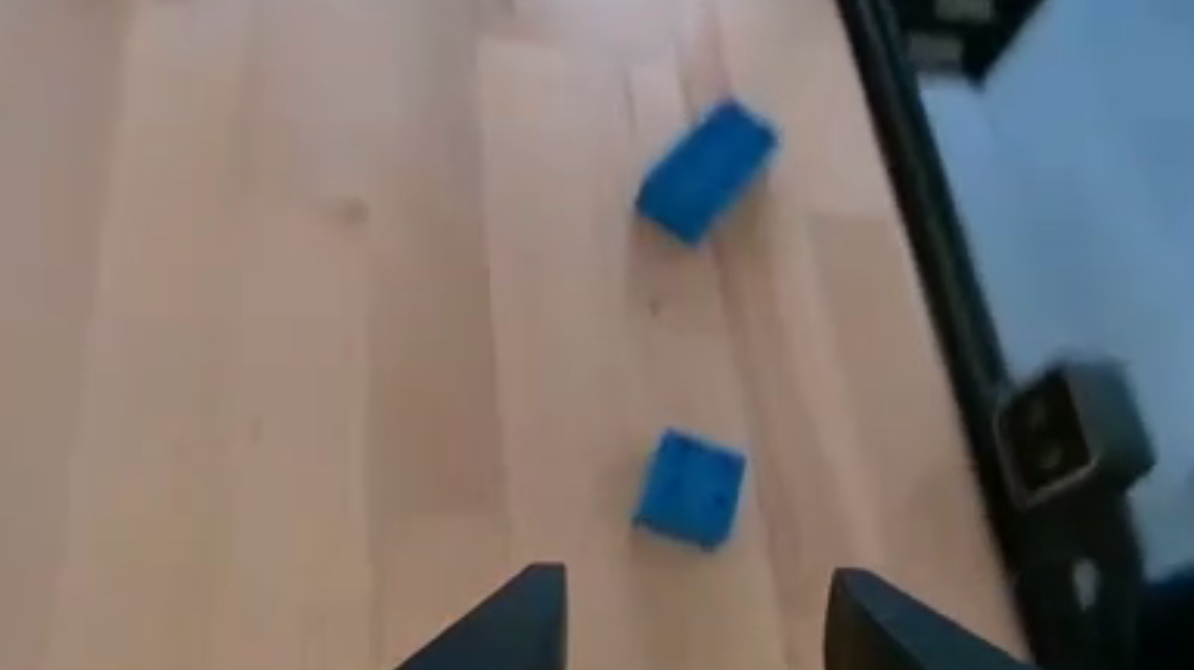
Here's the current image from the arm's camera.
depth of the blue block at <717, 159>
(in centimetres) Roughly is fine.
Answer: Close to 43 centimetres.
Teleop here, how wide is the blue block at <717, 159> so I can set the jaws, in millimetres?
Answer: Around 36 millimetres across.
